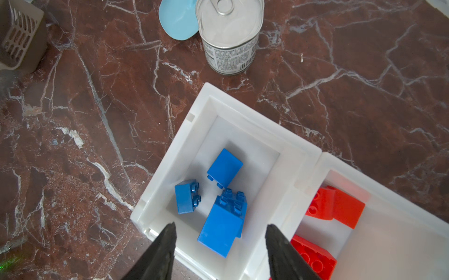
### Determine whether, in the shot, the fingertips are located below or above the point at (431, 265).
above

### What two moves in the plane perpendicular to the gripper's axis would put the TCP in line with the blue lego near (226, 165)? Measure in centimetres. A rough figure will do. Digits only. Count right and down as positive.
1, 3

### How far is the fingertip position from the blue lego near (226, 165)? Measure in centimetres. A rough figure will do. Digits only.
11

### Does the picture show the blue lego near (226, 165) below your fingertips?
no

